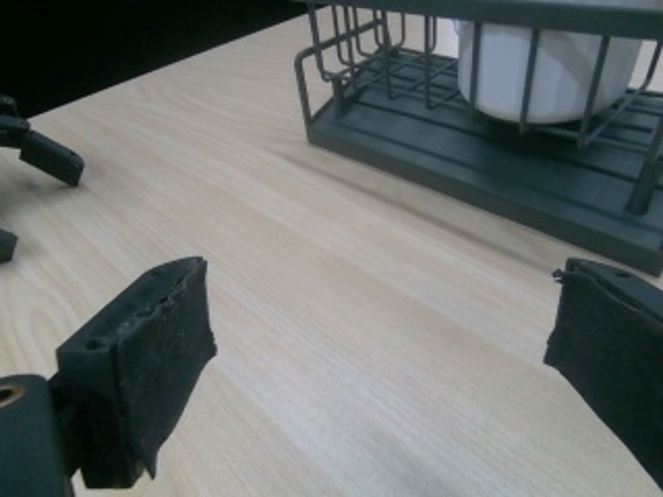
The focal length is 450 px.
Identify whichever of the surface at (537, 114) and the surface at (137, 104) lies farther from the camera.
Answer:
the surface at (137, 104)
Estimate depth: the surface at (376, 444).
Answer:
roughly 0.157 m
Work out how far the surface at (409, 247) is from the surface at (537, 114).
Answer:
roughly 0.086 m
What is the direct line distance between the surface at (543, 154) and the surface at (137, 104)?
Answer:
roughly 0.368 m
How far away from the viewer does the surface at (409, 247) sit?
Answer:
roughly 0.231 m
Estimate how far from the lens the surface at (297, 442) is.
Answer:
roughly 0.161 m
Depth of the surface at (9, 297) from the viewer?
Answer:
roughly 0.242 m
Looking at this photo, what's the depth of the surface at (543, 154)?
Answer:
roughly 0.235 m
